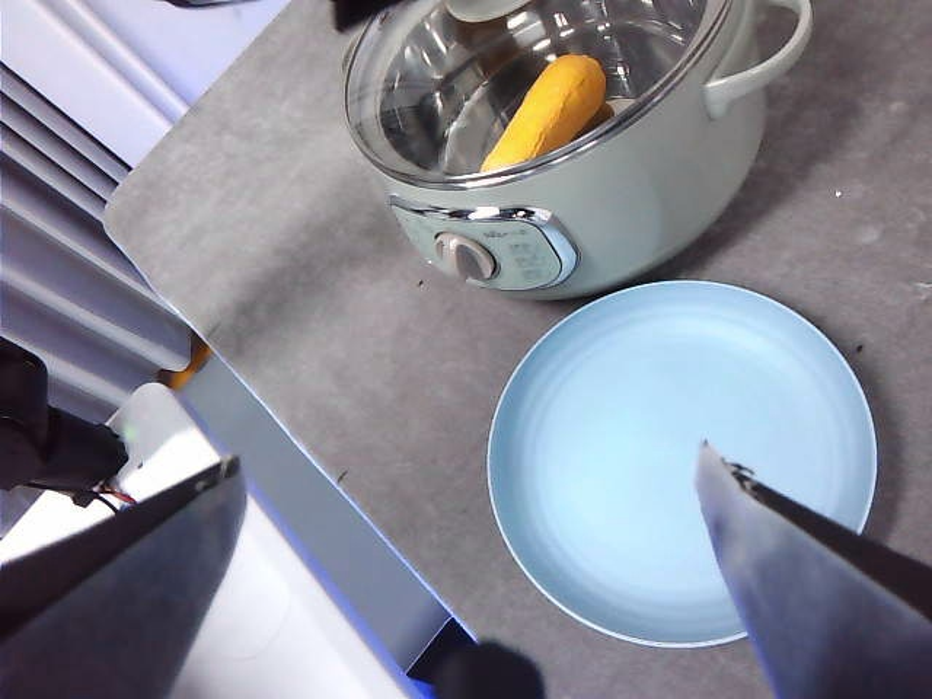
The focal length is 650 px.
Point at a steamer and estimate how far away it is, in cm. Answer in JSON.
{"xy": [612, 191], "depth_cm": 34.2}
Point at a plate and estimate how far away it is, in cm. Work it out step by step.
Location: (685, 459)
Edge pixels: (535, 583), (817, 329)
Size in pixels = sqrt((817 - 535)^2 + (583 - 329)^2) = 380 px
Physical size: about 19.9 cm
Depth = focal length * physical size / size in pixels = 650 * 19.9 / 380 = 34.0 cm
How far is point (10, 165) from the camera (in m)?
1.206
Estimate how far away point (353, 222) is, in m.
0.576
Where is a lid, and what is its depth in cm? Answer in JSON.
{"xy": [439, 88], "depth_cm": 47.1}
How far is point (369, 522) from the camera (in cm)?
42.8
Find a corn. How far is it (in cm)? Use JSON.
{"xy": [546, 109], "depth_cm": 41.8}
